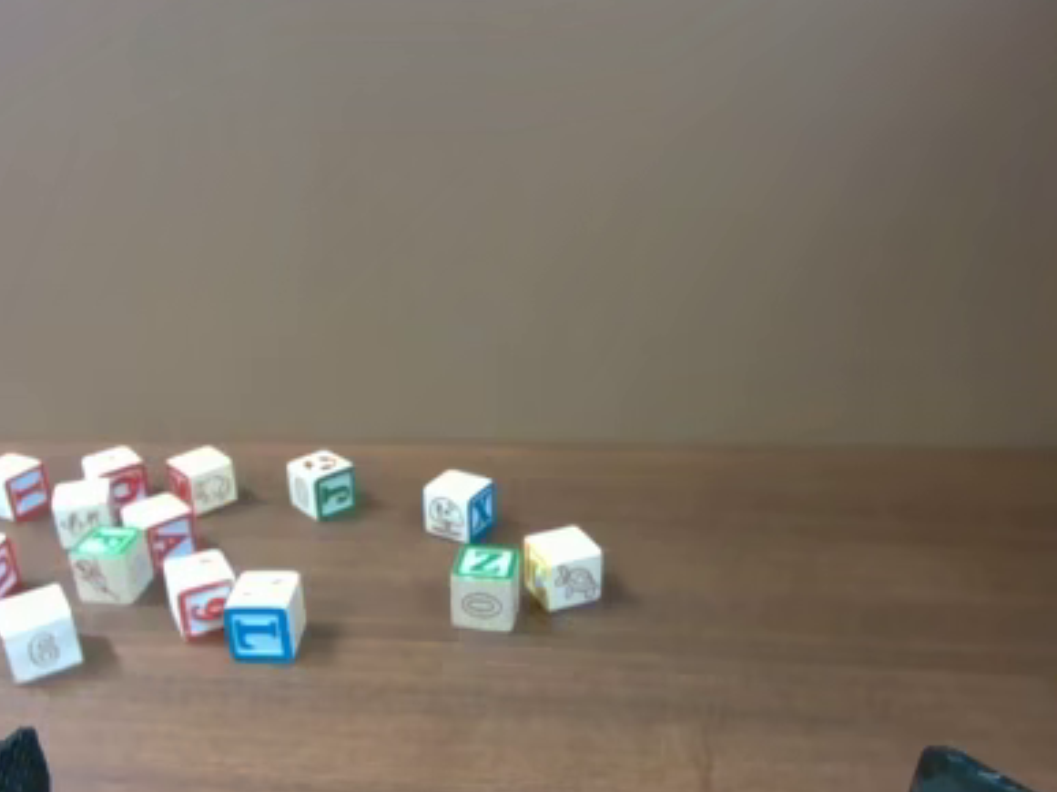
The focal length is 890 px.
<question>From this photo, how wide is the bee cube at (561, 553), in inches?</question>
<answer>Maybe 1.5 in.</answer>
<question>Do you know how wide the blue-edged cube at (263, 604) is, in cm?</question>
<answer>3.6 cm or so.</answer>
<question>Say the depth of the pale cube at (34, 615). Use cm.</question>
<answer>Somewhere near 40.2 cm.</answer>
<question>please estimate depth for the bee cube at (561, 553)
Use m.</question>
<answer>About 0.448 m from the camera.</answer>
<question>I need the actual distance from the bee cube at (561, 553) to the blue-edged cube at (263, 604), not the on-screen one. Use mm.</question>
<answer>I get 148 mm.</answer>
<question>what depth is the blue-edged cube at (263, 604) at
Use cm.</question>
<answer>Roughly 40.9 cm.</answer>
